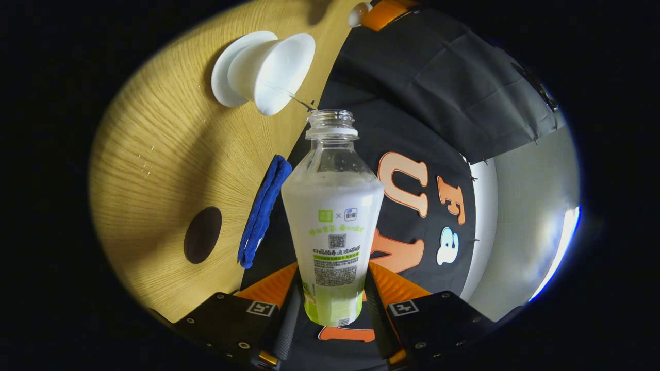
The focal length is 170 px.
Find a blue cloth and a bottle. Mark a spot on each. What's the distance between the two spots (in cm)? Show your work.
Blue cloth: at (262, 210), depth ≈ 39.3 cm
Bottle: at (333, 188), depth ≈ 7.4 cm
Offset in the image plane ≈ 18.7 cm
Depth offset = 39.3 - 7.4 = 31.9 cm
Total distance = sqrt(offset in the image plane^2 + depth offset^2) = sqrt(18.7^2 + 31.9^2) = 37.0 cm
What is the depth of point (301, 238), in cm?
8.6
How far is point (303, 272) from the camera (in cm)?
9.8
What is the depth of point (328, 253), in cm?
8.2
